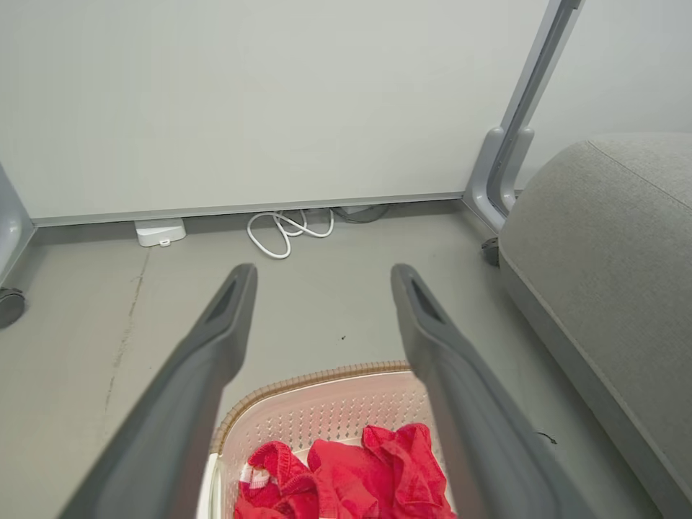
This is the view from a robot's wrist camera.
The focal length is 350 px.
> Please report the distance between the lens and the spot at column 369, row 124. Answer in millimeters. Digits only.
671
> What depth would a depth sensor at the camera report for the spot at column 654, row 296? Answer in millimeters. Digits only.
387
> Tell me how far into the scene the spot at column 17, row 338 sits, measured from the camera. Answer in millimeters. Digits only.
527
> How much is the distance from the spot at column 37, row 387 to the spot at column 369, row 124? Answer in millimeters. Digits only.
686
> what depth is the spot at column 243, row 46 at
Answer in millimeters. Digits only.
526
